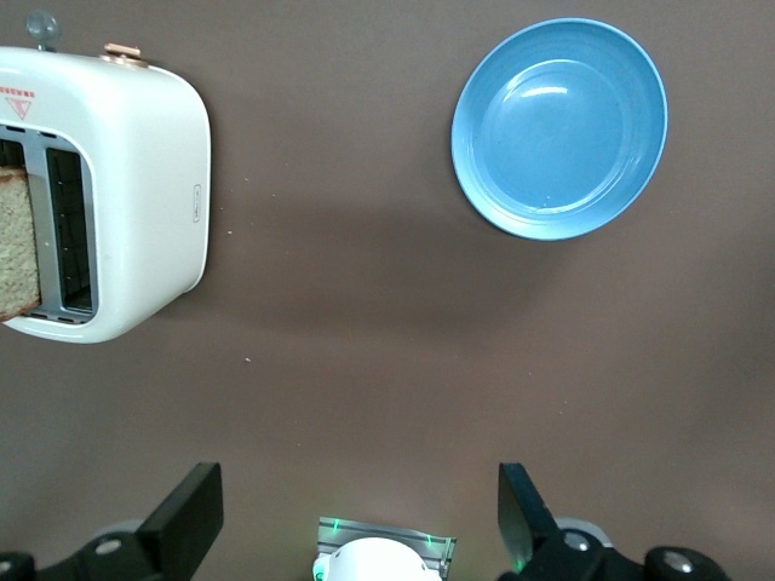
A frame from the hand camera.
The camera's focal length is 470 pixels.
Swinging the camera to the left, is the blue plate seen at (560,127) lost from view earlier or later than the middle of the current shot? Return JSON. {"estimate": "earlier"}
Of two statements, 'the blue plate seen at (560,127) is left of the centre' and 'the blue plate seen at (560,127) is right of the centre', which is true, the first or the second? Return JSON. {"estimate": "the second"}
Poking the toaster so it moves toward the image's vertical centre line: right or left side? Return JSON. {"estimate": "left"}
